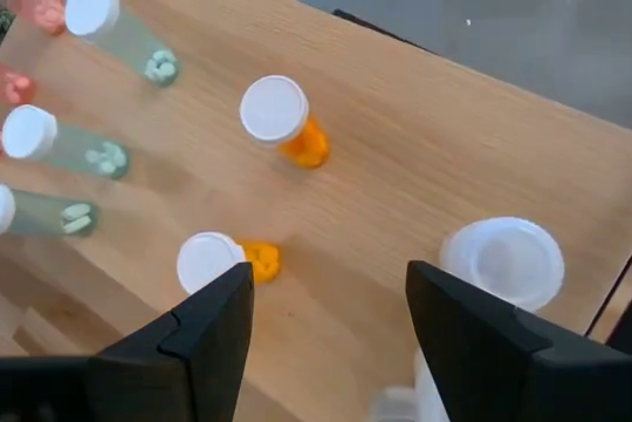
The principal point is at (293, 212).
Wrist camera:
Prompt: Suppose the camera sits at the origin with axes x forward, y left, z up. Where, in inches, is the orange bottle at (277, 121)?
Response: 5.7, 0.3, 1.3

